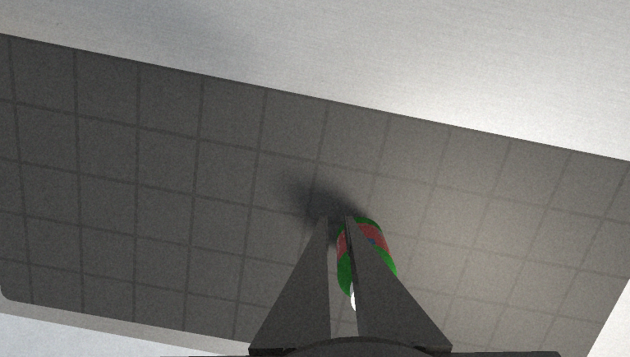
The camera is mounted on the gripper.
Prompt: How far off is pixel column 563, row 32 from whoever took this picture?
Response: 253 millimeters

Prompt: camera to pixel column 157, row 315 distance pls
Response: 349 millimeters

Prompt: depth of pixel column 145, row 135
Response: 295 millimeters

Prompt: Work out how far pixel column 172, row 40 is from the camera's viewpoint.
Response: 273 millimeters

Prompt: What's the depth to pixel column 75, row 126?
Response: 297 millimeters

